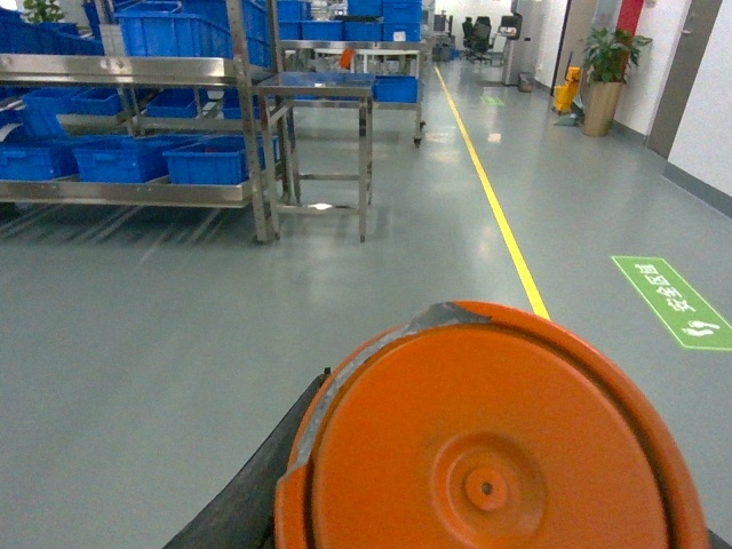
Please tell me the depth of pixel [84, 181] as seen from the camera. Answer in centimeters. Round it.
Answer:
224cm.
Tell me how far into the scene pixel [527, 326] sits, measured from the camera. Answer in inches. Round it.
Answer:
3in.
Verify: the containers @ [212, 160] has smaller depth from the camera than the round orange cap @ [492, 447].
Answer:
No.
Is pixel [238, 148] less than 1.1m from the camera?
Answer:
No.
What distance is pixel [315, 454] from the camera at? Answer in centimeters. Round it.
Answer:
8cm.
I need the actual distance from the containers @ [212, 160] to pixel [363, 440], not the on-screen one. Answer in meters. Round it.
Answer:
2.28m.
